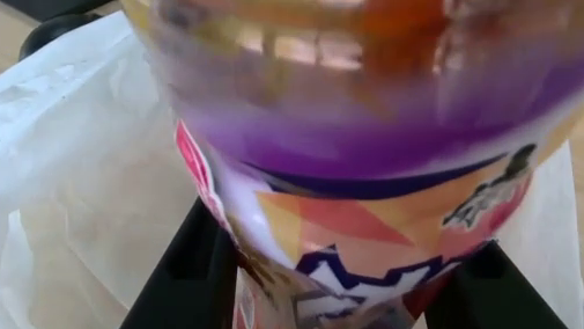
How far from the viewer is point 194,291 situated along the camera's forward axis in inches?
2.96

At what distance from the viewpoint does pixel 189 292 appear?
2.95 inches

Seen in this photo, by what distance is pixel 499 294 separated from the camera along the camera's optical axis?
0.237 ft

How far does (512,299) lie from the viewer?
7.1 centimetres

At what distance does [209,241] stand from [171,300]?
0.020 m

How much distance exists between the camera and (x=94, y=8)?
36.3 cm

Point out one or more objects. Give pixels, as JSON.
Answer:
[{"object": "bottle", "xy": [390, 146]}, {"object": "bag", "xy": [43, 204]}]

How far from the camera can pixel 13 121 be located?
0.472 feet

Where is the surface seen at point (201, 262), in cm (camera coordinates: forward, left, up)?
(8.6, 2.1, -2.3)

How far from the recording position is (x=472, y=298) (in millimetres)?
71

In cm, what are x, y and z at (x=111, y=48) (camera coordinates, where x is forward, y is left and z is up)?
(16.9, 8.0, 5.1)

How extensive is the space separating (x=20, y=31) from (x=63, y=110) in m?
0.238

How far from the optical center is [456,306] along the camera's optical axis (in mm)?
77
